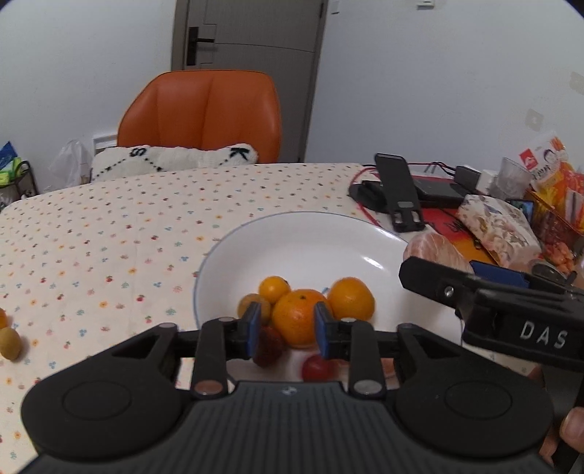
The photo places pixel (212, 120) at a depth of 67 cm.
The vector from pixel (180, 311) to pixel (212, 120) has a length of 62 cm.
Measured from the camera, pixel (415, 114) is 87 cm away.
Pixel (170, 42) sits 107 cm from the camera.
In this image, the depth of pixel (143, 154) is roughly 59 cm.
The estimated distance from pixel (178, 99) to pixel (283, 74) is 104 cm.
The z-distance from the camera to pixel (180, 311) is 20 cm.
